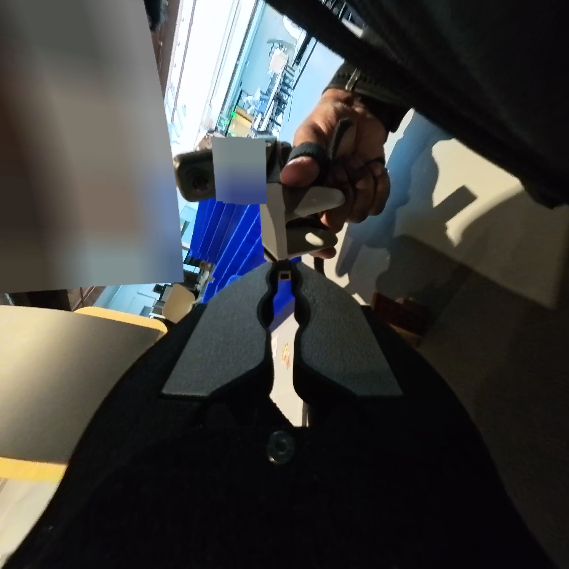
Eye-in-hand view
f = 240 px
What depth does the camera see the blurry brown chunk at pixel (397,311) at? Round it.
approximately 6 inches
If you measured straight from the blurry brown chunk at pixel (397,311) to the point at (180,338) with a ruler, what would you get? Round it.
approximately 5 inches
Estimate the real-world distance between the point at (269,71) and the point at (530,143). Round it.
approximately 225 inches
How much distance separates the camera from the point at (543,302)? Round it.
approximately 5 inches
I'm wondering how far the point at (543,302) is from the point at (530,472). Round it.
approximately 3 inches
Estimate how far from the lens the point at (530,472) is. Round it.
approximately 4 inches
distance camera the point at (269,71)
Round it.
approximately 170 inches
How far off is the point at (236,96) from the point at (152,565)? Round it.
approximately 246 inches
